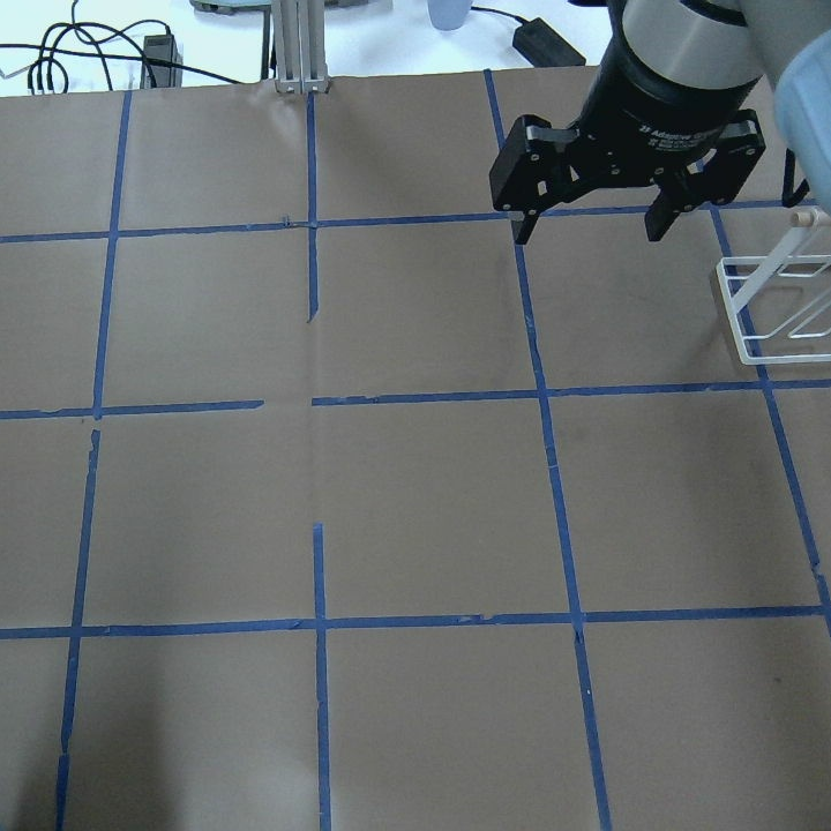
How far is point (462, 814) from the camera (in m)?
0.709
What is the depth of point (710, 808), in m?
0.702
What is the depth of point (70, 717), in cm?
76.3
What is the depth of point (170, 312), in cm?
94.3
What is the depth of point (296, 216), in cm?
98.9
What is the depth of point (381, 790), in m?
0.718
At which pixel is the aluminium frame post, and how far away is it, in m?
(300, 57), 1.010 m
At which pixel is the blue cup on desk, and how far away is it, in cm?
(443, 14), 119.5 cm
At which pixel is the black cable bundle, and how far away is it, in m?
(54, 50), 1.188 m
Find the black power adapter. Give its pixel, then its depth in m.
(534, 39), 1.170 m
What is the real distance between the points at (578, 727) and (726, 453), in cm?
32.4
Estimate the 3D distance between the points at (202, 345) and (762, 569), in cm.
62.1
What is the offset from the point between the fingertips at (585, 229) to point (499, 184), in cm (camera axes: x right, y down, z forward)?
-7.2, -1.8, -4.8
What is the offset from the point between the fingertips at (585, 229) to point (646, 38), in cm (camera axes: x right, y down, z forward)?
-3.5, -4.9, -18.0
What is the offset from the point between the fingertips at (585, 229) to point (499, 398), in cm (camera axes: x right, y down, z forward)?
1.7, 11.2, 30.9
